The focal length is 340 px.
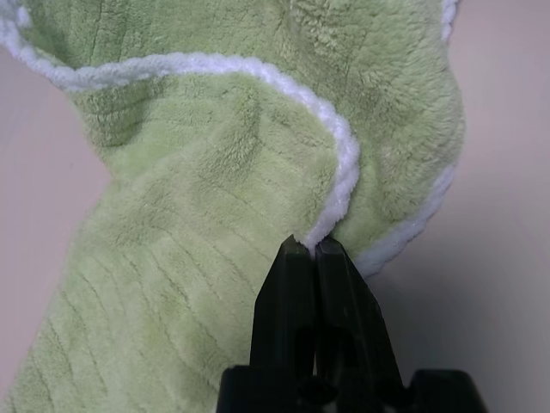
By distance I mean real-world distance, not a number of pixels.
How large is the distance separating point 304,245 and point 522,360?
8.3cm

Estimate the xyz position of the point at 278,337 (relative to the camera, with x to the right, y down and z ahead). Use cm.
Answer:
(0.0, 2.8, 7.4)

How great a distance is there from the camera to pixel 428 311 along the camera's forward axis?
0.130 m

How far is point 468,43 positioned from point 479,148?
0.185 ft

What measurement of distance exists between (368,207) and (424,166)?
23mm

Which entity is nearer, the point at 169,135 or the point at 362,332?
the point at 362,332

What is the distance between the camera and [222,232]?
138mm

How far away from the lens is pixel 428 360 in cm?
12.3

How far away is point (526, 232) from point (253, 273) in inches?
4.08

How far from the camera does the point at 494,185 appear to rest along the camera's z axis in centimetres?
13.5

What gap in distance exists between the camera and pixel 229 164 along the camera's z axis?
0.466 ft

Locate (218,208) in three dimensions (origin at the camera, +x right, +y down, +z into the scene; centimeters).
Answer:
(-2.4, -0.1, 14.1)

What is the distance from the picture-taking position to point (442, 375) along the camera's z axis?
6.3 cm

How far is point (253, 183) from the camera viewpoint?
0.456ft

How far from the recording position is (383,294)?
13.6 cm

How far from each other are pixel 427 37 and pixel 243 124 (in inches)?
2.92

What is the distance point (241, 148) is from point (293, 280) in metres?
0.071

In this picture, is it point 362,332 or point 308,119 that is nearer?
point 362,332

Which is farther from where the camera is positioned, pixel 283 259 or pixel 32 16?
pixel 32 16

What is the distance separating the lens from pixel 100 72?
0.145 meters

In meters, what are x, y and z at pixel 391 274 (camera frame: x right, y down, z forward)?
(0.046, 0.025, 0.136)
